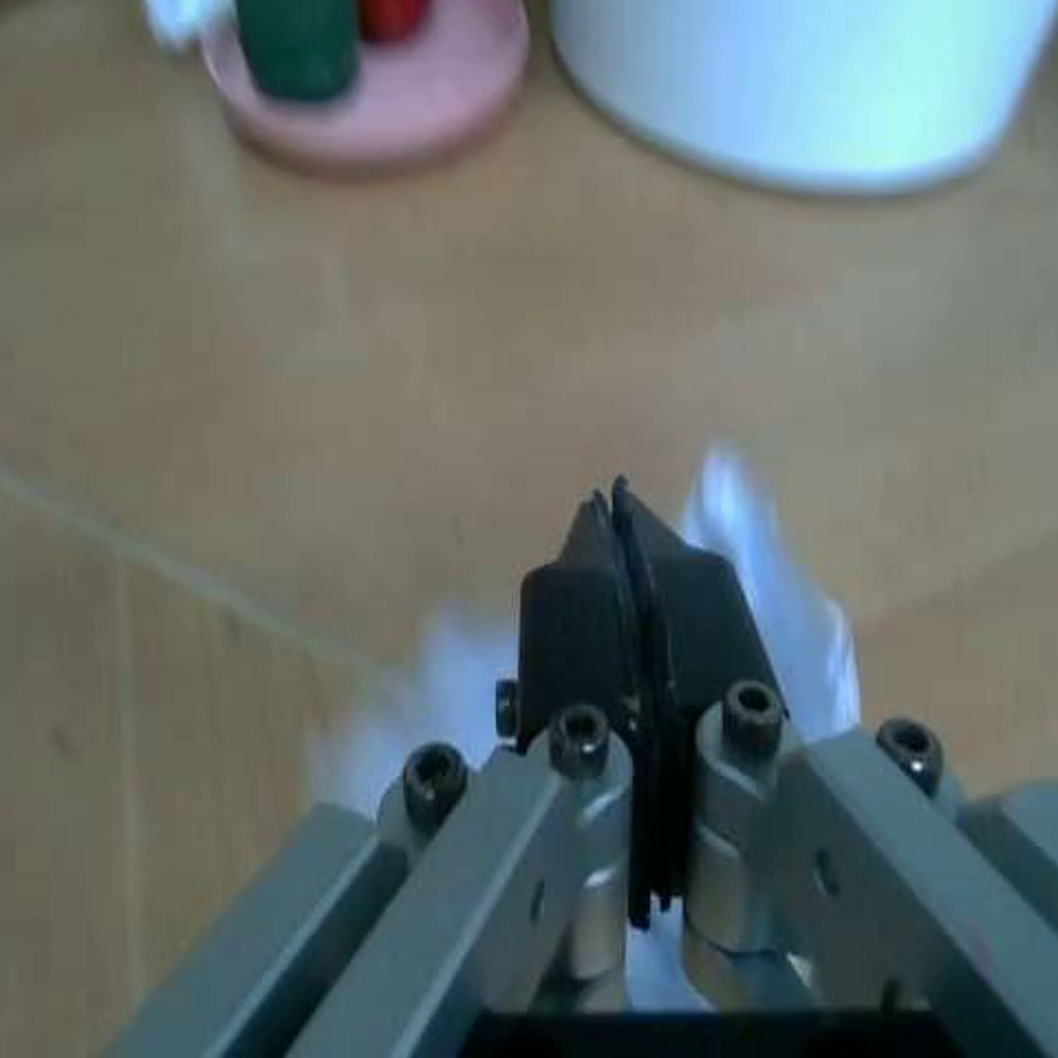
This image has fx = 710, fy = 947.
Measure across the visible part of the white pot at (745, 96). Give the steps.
Physical span ≈ 27.7 cm
Opposite edges: (591, 96), (1019, 96)
Span in pixels = 1019 - 591 = 428 px
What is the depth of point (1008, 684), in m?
0.27
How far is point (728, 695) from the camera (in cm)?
9.2
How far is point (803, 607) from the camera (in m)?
0.29
